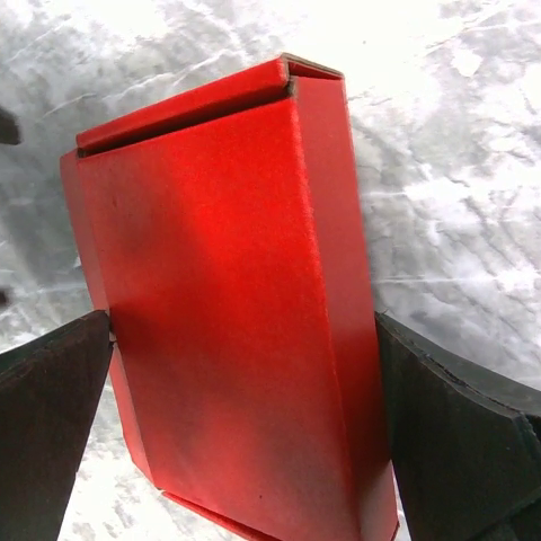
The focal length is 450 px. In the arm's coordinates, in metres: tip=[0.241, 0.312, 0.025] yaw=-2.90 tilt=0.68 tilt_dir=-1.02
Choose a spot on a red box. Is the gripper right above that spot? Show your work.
Red box: at (213, 202)
Where the gripper would land: (237, 323)
Gap right in the picture ≈ 0.003 m
Gap up in the picture ≈ 0.043 m
Picture right, in the arm's axes = (cos(yaw), sin(yaw)) = (cos(-2.90), sin(-2.90)) = (-0.971, -0.239)
Picture up, in the arm's axes = (-sin(yaw), cos(yaw)) = (0.239, -0.971)
Move = gap right · picture right + gap up · picture up = 0.003 · (-0.971, -0.239) + 0.043 · (0.239, -0.971) = (0.007, -0.042) m
Target = tip + move = (0.241, 0.312) + (0.007, -0.042) = (0.248, 0.270) m
Distance to move = √(0.007² + (-0.042)²) = 0.043 m
Lined up (within 0.02 m)? 0.043 ≥ 0.02, so no
